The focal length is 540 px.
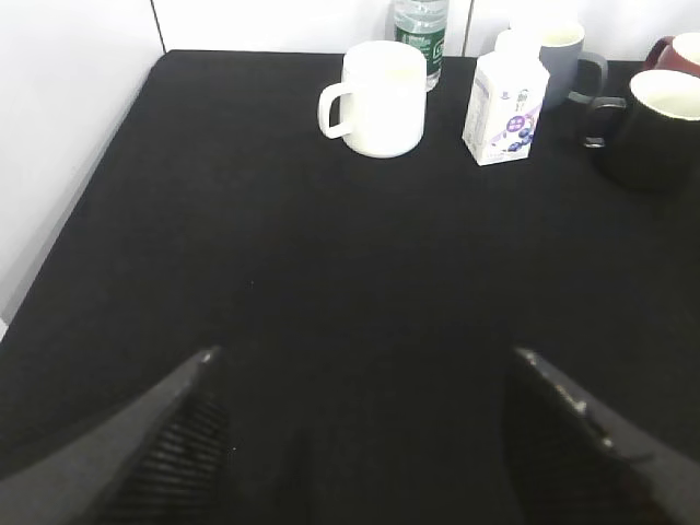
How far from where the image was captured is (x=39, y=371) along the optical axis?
15.10 inches

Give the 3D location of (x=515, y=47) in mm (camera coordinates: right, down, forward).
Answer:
(147, -175, 483)

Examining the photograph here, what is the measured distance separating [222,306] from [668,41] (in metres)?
0.57

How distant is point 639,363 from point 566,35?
1.242 ft

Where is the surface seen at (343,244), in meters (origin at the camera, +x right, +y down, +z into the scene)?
(-0.006, 0.000, 0.471)

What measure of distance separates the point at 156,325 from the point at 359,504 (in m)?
0.20

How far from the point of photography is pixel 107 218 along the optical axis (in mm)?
487

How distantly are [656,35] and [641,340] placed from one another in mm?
461

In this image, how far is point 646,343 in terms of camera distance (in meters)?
0.41

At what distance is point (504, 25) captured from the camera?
67.4cm

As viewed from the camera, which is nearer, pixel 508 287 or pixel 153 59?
pixel 508 287

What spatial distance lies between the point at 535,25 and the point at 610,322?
14.21 inches

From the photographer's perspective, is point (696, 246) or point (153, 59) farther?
point (153, 59)

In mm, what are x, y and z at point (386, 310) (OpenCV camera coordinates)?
(29, 52, 424)

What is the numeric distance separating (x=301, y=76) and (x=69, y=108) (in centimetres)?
26.1

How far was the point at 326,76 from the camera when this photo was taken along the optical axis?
66.0cm

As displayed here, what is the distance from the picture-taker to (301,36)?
27.25 inches

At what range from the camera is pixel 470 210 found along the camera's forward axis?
1.656 feet

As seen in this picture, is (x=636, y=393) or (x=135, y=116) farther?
(x=135, y=116)

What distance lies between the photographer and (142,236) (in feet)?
1.55

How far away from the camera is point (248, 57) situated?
689 millimetres
